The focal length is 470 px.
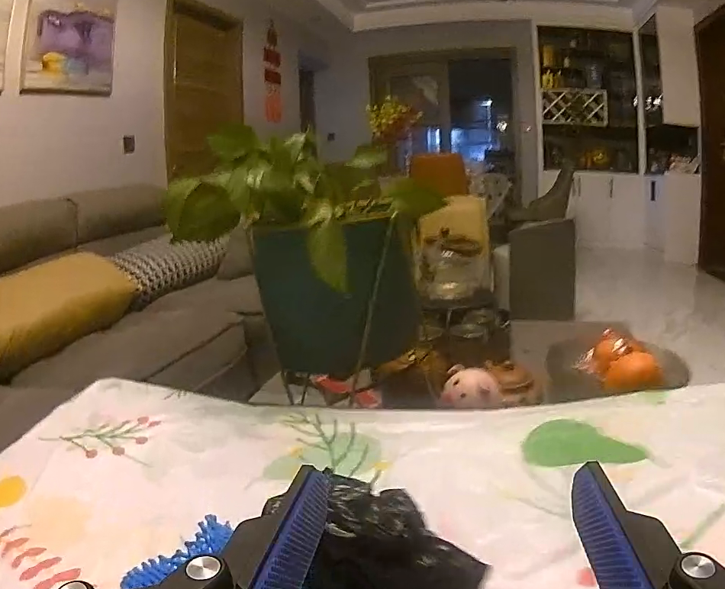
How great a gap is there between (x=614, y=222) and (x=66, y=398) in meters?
4.62

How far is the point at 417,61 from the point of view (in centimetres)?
452.3

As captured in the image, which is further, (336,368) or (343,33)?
(343,33)

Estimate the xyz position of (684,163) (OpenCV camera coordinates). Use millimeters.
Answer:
(2758, -1285, 3395)

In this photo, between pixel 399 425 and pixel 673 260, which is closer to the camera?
pixel 399 425

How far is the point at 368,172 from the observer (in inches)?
17.15

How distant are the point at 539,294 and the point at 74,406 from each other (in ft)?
5.79

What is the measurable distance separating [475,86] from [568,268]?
3261 mm

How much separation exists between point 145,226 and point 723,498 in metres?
2.35

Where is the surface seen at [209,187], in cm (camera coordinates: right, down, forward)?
(-14.4, -10.1, 41.9)

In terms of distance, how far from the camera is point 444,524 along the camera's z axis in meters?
0.22

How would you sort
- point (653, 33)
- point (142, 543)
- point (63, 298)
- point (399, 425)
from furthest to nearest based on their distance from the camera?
point (653, 33) > point (63, 298) > point (399, 425) > point (142, 543)

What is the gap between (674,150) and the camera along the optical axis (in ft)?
11.53

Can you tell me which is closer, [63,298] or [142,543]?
[142,543]

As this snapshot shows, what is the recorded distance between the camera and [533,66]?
4146 mm

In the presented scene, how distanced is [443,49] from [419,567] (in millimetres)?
5051

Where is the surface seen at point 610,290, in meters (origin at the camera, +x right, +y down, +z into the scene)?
(1.571, -0.062, 2.746)

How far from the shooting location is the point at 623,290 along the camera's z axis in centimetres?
271.1

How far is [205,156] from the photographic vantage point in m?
2.95

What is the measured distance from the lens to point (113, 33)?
193.0 centimetres

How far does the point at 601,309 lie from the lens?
2.38 meters

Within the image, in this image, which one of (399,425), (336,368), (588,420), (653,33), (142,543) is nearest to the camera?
(142,543)

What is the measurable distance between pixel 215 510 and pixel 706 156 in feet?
14.36
